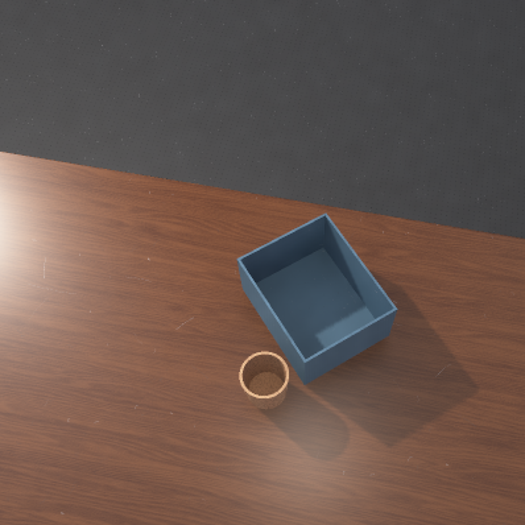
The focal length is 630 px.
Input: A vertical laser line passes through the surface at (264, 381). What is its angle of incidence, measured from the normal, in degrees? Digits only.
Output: 1
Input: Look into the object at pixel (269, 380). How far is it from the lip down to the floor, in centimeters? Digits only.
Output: 4.9
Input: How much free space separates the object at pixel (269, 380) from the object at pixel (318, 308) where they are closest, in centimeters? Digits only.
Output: 1.3
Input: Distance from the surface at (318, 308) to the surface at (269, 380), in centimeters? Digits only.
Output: 11.0
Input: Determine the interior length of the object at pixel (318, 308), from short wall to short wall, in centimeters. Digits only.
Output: 14.0
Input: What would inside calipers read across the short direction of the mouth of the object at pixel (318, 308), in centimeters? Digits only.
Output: 11.3
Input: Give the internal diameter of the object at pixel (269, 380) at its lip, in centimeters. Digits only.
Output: 4.7
